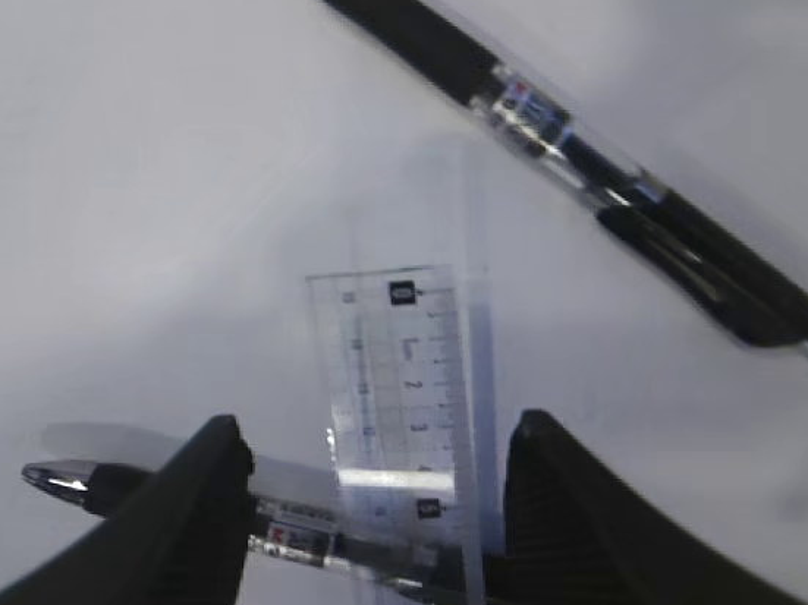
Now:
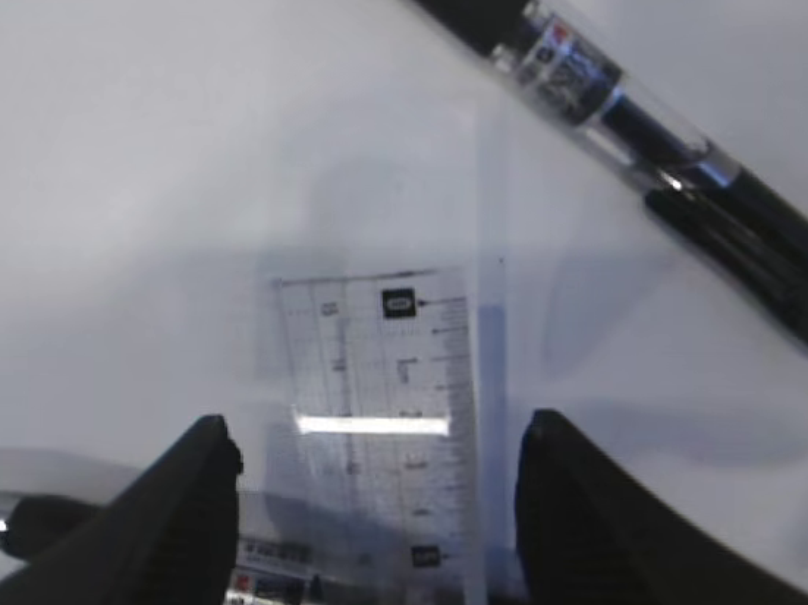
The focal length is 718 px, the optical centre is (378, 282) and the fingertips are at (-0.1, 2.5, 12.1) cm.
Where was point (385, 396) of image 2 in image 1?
[394, 370]
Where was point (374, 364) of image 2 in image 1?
[384, 342]
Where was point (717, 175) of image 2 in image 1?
[650, 194]
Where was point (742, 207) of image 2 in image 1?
[673, 220]
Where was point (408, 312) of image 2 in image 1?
[410, 300]
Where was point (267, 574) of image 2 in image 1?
[299, 528]
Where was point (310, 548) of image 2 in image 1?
[333, 509]
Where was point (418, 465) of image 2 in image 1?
[420, 427]
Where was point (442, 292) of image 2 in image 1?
[435, 284]
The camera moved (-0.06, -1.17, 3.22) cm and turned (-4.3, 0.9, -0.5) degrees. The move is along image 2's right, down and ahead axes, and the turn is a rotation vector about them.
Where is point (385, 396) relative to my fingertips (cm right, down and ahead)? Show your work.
In image 1: (394, 370)
Lens distortion: small
Corrected for the turn = (394, 370) rotated by (4.3, -0.9, 0.5) degrees = (382, 316)
Disparity in y = 316 − 396 = -80 px
Pixels from centre = 316 − 282 = 34 px
Depth = (focal length × move down − pixels from centre × move ahead) ÷ disparity = (718 × (-1.17) − 34 × 3.22) ÷ (-80) = (-840.06 − 109.48) ÷ (-80) = -949.54 ÷ (-80) = 11.9 cm
Right of the camera = (x − centre x) × depth ÷ focal length = (385 − 378) × 11.9 ÷ 718 = 0.1 cm
Down from the camera = (y − centre y) × depth ÷ focal length = (396 − 282) × 11.9 ÷ 718 = 1.9 cm
From the fingertips = (right, down, depth) − fingertips = (0.1, 1.9, 11.9) − (-0.1, 2.5, 12.1) = (0.2, -0.6, -0.2) cm
Would closing now pinch that exact spot? yes
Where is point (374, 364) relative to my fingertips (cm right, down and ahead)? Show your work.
In image 1: (384, 342)
Lens distortion: small
Corrected for the turn = (384, 342) rotated by (4.3, -0.9, 0.5) degrees = (372, 288)
Disparity in y = 288 − 364 = -76 px
Pixels from centre = 288 − 282 = 6 px
Depth = (focal length × move down − pixels from centre × move ahead) ÷ disparity = (718 × (-1.17) − 6 × 3.22) ÷ (-76) = (-840.06 − 19.32) ÷ (-76) = -859.38 ÷ (-76) = 11.3 cm
Right of the camera = (x − centre x) × depth ÷ focal length = (374 − 378) × 11.3 ÷ 718 = -0.1 cm
Down from the camera = (y − centre y) × depth ÷ focal length = (364 − 282) × 11.3 ÷ 718 = 1.3 cm
From the fingertips = (right, down, depth) − fingertips = (-0.1, 1.3, 11.3) − (-0.1, 2.5, 12.1) = (0.0, -1.2, -0.8) cm
Would closing now pinch that exact spot? maybe
